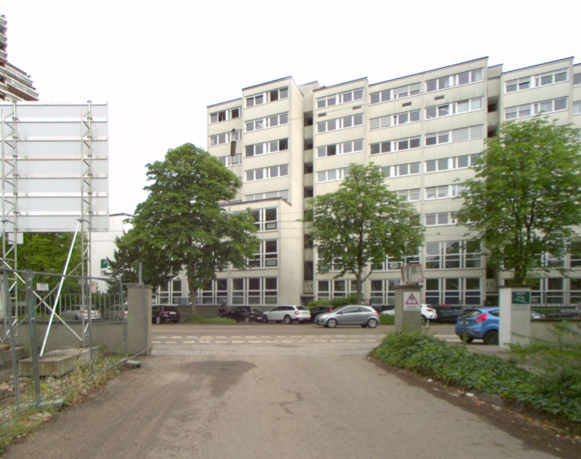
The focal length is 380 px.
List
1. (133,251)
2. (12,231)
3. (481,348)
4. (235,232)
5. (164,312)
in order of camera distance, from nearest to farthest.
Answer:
(12,231)
(481,348)
(164,312)
(235,232)
(133,251)

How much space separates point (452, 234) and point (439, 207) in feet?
10.2

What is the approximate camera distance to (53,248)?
2883 cm

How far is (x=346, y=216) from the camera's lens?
95.9 ft

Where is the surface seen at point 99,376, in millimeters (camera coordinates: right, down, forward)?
(-4060, 3048, 7255)

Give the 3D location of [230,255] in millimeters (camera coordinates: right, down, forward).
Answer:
(-4604, 1946, 28803)

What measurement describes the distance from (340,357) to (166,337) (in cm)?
1014

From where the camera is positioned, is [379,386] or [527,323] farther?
[527,323]

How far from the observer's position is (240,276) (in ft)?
129

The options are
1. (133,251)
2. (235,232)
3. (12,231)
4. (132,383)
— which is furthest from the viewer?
(133,251)

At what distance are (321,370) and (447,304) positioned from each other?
34.6 metres

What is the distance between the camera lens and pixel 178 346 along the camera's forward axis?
1471cm

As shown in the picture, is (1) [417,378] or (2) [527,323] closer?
(1) [417,378]

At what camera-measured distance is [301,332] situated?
20364mm

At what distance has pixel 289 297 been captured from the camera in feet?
130

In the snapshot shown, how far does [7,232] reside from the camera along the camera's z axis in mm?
9419

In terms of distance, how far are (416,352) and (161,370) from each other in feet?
18.7

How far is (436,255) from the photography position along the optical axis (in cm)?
4651

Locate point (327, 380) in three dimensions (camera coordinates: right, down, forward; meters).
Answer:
(0.74, 3.02, 7.43)

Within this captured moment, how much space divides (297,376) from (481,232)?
3305 cm

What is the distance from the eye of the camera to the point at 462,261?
4149cm

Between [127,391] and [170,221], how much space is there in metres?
24.0

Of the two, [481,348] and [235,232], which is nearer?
[481,348]
